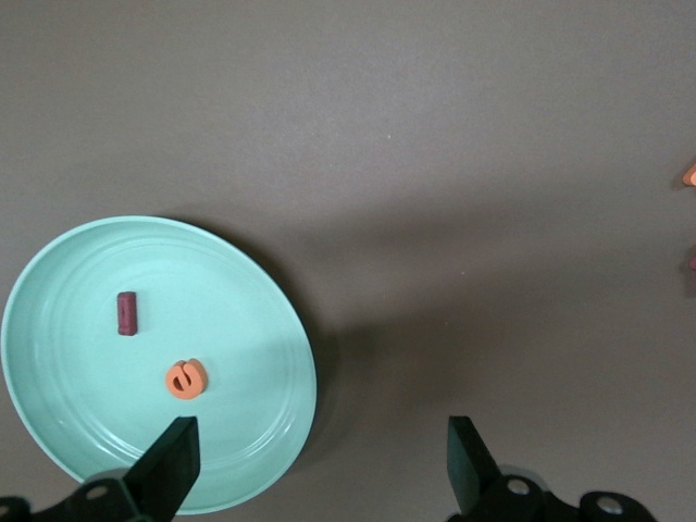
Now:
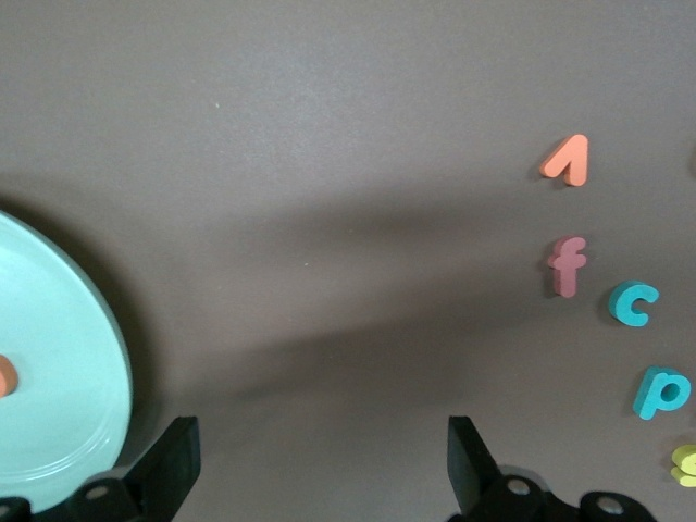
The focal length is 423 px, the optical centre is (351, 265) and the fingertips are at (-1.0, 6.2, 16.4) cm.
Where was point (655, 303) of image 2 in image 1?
out of view
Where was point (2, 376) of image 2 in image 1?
[196, 378]
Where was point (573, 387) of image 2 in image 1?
out of view
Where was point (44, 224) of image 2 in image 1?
[233, 242]
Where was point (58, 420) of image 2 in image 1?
[239, 414]
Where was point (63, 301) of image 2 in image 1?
[248, 311]
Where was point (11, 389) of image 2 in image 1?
[202, 389]
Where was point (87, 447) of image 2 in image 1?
[265, 437]
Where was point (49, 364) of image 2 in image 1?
[233, 366]
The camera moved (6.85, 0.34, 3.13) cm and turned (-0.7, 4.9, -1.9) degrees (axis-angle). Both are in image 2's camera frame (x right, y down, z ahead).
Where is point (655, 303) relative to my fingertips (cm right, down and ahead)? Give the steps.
Same point in image 1: out of view, so can't triangulate
Depth by eye ≈ 23.5 cm
Right of the camera ≈ 17.1 cm
Down from the camera ≈ 2.1 cm
From the fingertips = (right, down, depth) - fingertips = (17.1, 2.1, 23.5) - (-1.0, 6.2, 16.4) = (18.1, -4.1, 7.1) cm
Between the fingers? no
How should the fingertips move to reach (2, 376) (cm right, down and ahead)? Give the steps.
Same point in image 1: (196, 378)
Lens distortion: small
Without the rotation = (196, 378) rotated by (0.7, -4.9, 1.9) degrees = (150, 371)
Parallax in x = 150 - 2 = 148 px
Pixels from centre = 150 - 351 = -201 px
Depth = (focal length * move right - pixels from centre * move ahead) / parallax = (423 * 6.85 - (-201) * 3.13) / 148 = (2897.55 - (-629.13)) / 148 = 3526.68 / 148 = 23.8 cm
Right of the camera ≈ -19.8 cm
Down from the camera ≈ 6.3 cm
From the fingertips = (right, down, depth) - fingertips = (-19.8, 6.3, 23.8) - (-1.0, 6.2, 16.4) = (-18.8, 0.1, 7.4) cm
Between the fingers? no
